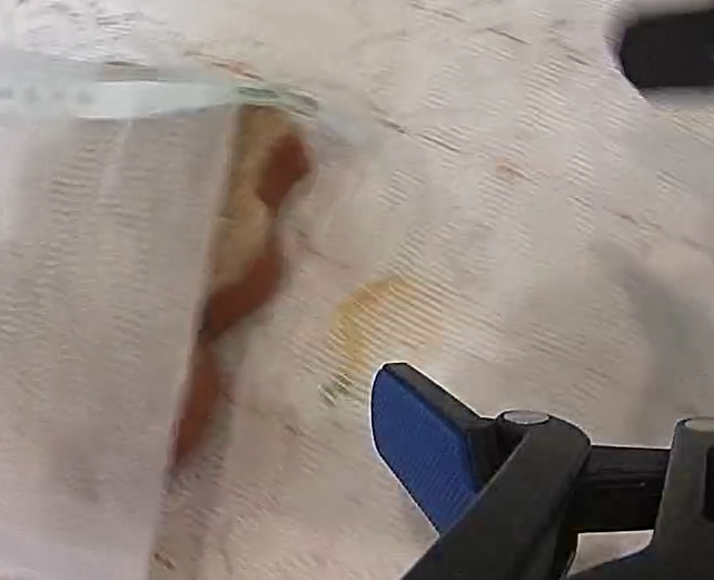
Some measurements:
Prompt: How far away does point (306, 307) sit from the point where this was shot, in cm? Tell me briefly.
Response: The z-distance from the camera to point (306, 307) is 20.8 centimeters.

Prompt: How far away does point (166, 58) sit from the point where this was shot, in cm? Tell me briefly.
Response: The z-distance from the camera to point (166, 58) is 24.0 centimeters.

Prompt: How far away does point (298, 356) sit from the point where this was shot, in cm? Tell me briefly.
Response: The z-distance from the camera to point (298, 356) is 20.4 centimeters.

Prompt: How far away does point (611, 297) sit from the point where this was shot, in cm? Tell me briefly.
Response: The z-distance from the camera to point (611, 297) is 20.5 centimeters.

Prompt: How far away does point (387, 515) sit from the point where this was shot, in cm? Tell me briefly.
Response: The z-distance from the camera to point (387, 515) is 19.1 centimeters.

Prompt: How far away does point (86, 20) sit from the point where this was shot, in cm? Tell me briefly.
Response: The z-distance from the camera to point (86, 20) is 24.7 centimeters.

